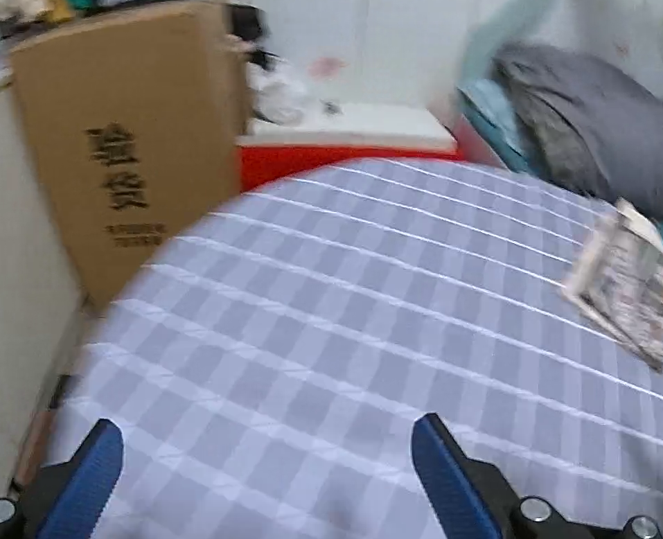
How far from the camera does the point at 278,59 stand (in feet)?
4.13

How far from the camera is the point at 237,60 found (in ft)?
3.54

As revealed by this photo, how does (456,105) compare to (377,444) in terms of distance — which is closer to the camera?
(377,444)

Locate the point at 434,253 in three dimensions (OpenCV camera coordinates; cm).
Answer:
(7.8, -1.3, 31.7)

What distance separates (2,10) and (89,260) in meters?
0.72

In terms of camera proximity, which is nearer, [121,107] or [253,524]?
[253,524]

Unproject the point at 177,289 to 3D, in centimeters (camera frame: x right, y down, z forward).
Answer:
(-10.2, 1.2, 27.0)

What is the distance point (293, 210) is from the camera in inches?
13.65

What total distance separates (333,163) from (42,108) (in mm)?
823

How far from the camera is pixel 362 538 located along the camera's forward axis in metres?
0.16

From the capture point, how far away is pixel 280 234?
32.2cm

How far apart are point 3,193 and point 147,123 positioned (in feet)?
1.16

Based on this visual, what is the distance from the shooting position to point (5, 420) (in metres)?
0.68

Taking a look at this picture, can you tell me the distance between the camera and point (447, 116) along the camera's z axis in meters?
1.54

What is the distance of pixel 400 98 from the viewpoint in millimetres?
1490

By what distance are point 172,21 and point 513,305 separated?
2.373ft

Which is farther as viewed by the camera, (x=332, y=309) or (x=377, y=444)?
(x=332, y=309)

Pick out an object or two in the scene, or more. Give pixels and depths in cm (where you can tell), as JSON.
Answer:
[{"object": "grey-and-white checked bedspread", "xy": [332, 366], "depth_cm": 23.3}, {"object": "brown cardboard box", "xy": [124, 145], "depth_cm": 80.2}, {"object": "grey pillow", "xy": [623, 138]}, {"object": "crumpled printed wrapper", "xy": [626, 283], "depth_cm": 28.4}]
